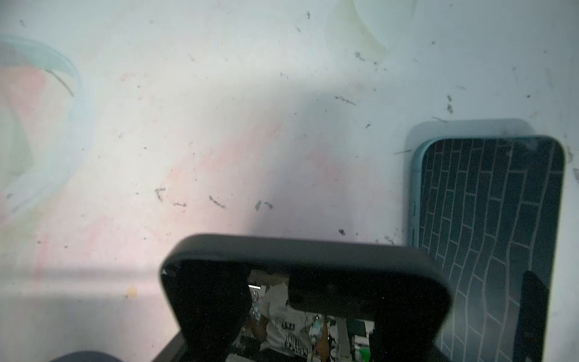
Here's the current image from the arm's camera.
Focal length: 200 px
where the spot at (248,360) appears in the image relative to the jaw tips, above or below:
Below
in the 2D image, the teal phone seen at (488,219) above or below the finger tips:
Above
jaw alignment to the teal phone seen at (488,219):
Right 3.9 inches and up 1.1 inches
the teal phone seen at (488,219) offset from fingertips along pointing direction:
0.9 inches
